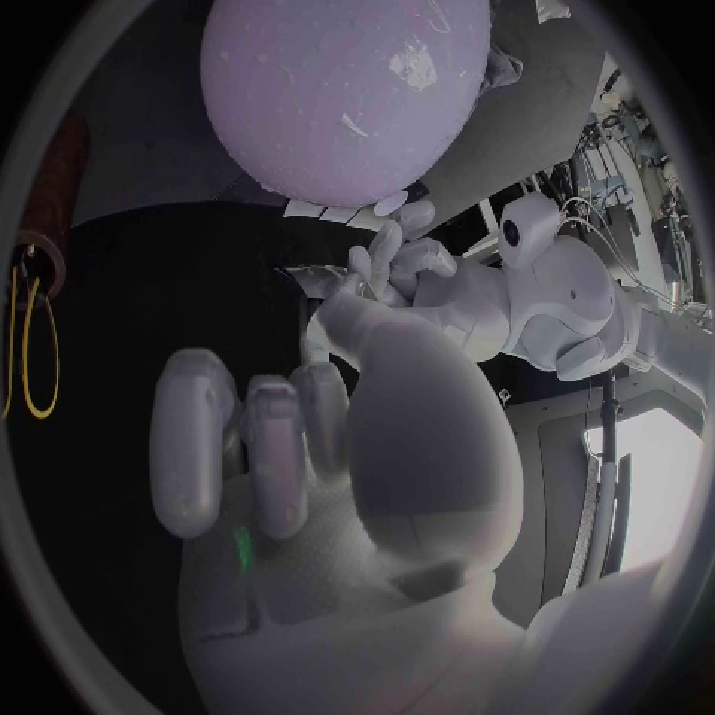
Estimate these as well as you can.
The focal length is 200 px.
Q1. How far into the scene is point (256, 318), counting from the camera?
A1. About 21.7 in.

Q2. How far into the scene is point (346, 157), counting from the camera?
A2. About 2.9 in.

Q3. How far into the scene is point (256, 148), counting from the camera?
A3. About 2.7 in.

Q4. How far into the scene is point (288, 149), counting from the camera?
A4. About 2.7 in.

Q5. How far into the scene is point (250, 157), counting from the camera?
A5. About 3.0 in.

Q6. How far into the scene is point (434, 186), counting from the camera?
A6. About 15.5 in.

